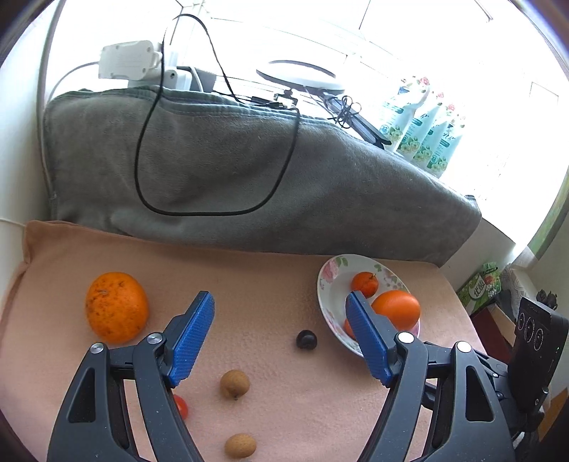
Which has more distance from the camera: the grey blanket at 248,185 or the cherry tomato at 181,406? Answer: The grey blanket
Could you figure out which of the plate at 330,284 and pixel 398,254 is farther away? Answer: Pixel 398,254
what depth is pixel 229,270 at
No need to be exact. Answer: ~278 millimeters
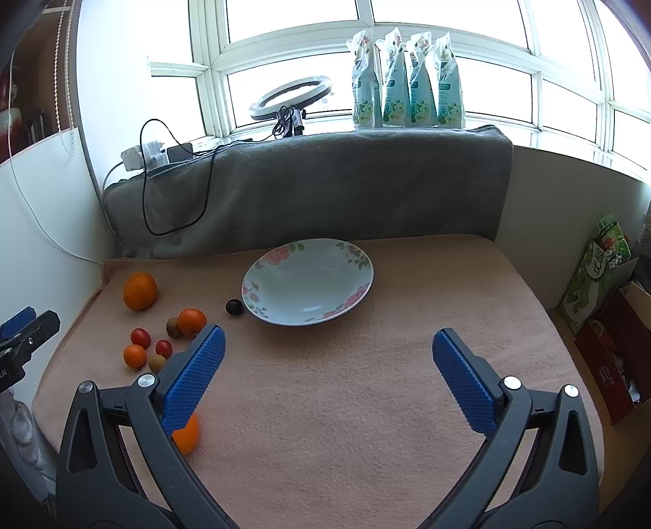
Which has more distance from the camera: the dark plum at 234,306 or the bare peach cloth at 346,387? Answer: The dark plum
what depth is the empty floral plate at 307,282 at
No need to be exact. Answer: ~361 millimeters
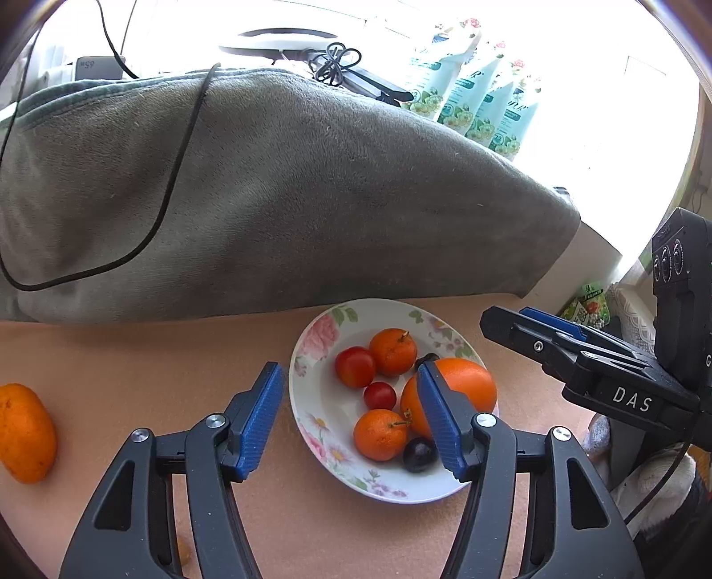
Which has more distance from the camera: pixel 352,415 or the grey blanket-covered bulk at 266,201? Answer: Pixel 352,415
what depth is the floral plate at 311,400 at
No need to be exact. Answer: ~175 millimeters
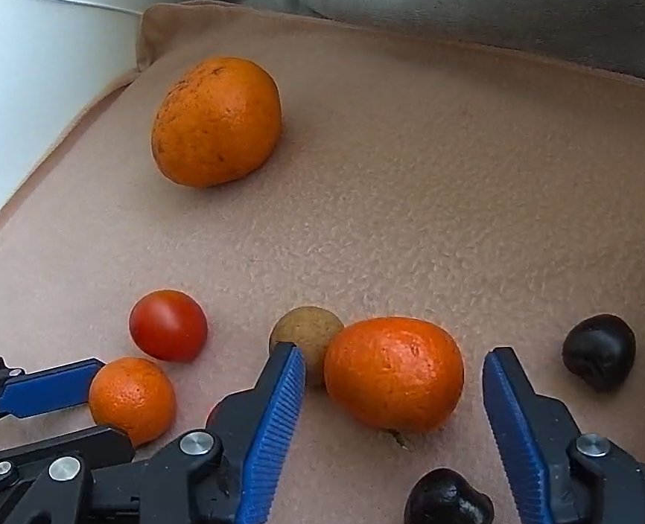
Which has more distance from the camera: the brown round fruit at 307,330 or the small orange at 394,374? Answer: The brown round fruit
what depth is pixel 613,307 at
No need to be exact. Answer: ~132 millimeters
